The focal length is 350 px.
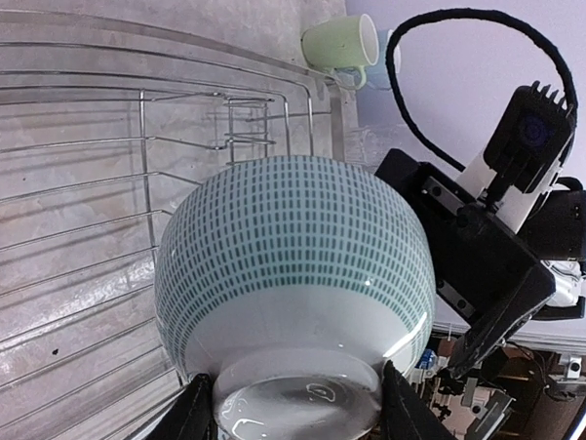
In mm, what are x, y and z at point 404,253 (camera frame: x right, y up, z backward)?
(33, -10, -97)

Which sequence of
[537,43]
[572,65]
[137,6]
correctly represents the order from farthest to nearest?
[572,65] → [137,6] → [537,43]

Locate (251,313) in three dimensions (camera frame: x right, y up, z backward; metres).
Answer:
(-0.011, -0.025, -0.088)

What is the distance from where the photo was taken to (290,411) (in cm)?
9.0

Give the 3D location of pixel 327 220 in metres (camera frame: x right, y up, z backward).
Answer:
(0.009, 0.000, -0.093)

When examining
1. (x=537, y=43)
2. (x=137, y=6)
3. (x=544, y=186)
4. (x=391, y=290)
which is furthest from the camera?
(x=137, y=6)

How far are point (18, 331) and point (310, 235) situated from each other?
24.1 cm

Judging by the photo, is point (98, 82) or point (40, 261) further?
point (98, 82)

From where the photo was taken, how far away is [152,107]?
0.283m

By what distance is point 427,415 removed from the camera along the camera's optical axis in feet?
0.219

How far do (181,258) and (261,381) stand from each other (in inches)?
1.76

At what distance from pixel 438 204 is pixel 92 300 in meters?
0.269

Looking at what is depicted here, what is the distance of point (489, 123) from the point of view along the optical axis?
61.3cm

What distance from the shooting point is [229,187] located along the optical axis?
10.4 centimetres

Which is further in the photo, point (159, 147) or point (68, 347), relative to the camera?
point (159, 147)

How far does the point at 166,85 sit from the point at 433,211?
0.255 metres

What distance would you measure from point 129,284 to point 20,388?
0.443 ft

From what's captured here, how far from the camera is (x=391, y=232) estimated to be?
98mm

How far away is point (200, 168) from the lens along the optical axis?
343 mm

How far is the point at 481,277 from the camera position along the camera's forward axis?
0.612 feet

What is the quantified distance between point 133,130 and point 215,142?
0.342 ft

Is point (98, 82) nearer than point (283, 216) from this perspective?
No

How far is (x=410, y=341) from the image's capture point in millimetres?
96
